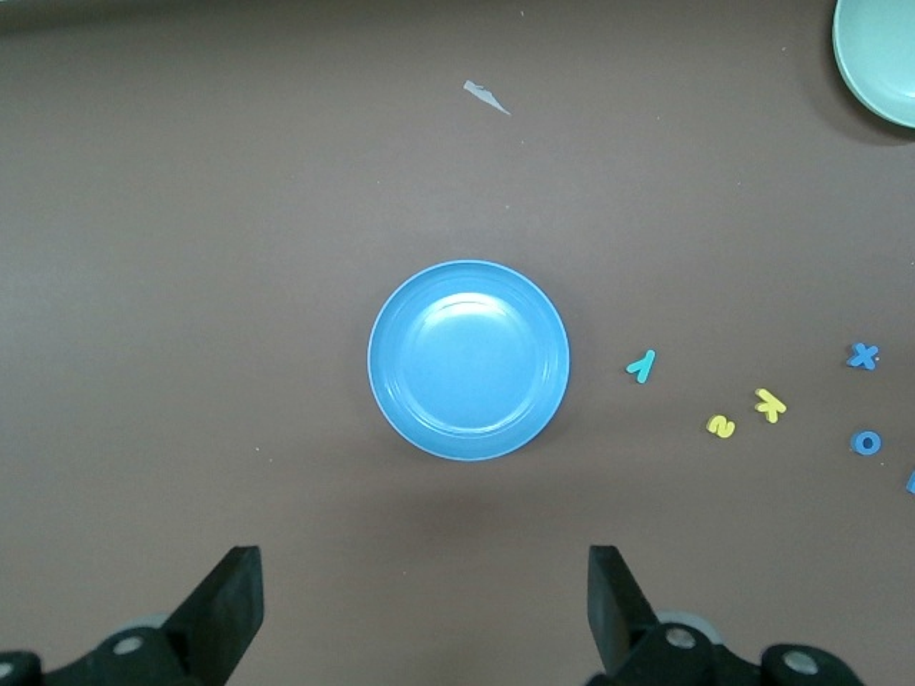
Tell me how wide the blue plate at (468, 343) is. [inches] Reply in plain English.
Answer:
It measures about 7.8 in.
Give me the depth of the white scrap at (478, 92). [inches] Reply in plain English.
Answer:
Close to 21.7 in.
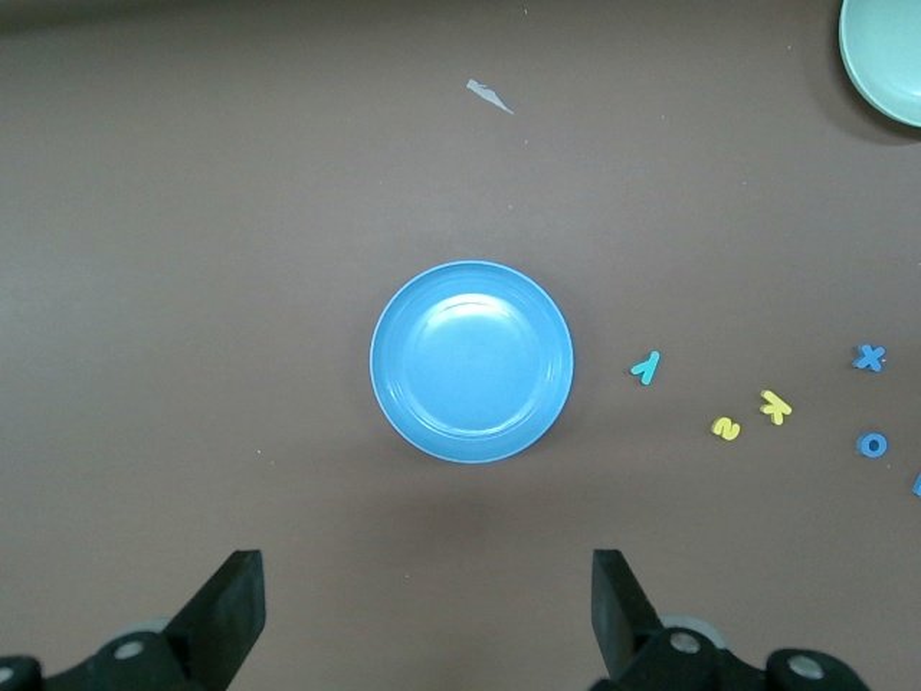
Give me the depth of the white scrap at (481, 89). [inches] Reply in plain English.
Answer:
Close to 21.6 in.
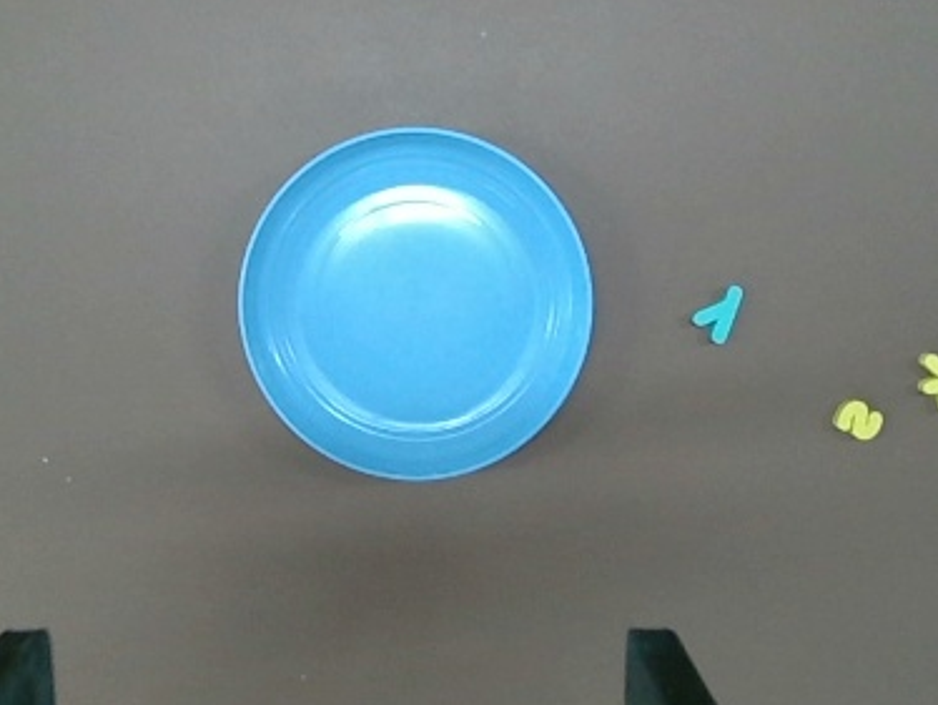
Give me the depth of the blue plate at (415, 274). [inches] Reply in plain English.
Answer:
Close to 22.0 in.
